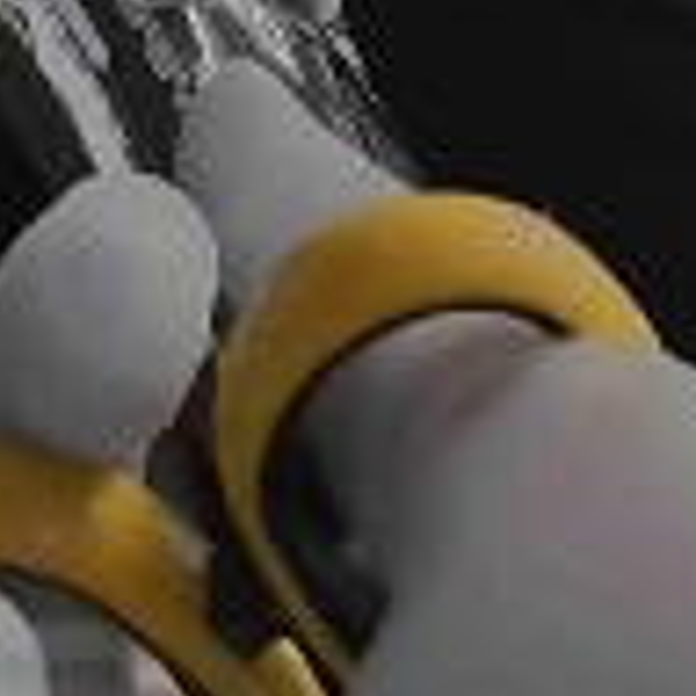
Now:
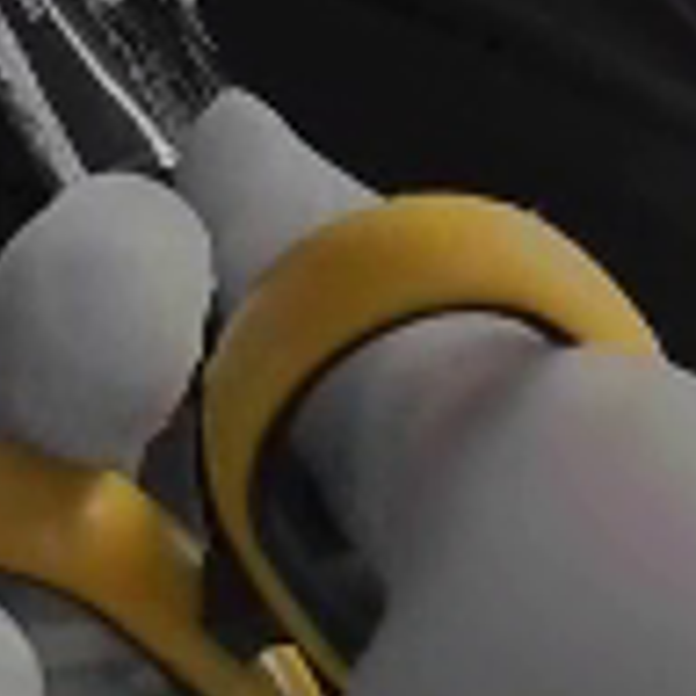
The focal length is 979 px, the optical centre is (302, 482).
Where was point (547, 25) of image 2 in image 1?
out of view
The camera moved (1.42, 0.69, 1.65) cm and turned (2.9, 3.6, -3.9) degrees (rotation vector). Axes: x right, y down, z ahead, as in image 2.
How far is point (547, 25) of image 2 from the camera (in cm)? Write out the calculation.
Same point in image 1: out of view, so can't triangulate
Depth ≈ 115.3 cm
